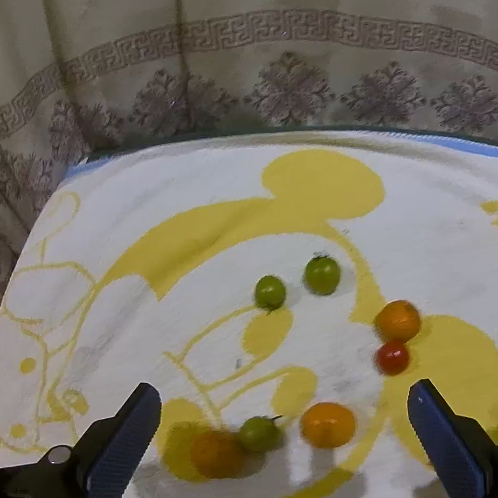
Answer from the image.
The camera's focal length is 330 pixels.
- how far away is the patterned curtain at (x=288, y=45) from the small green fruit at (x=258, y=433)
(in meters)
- 0.48 m
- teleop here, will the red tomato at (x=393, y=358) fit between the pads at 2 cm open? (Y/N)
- N
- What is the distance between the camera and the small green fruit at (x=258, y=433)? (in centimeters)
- 24 cm
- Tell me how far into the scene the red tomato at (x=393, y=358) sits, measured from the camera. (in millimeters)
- 264 mm
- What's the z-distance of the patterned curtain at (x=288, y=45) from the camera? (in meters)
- 0.37 m
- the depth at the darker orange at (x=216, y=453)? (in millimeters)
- 220 mm
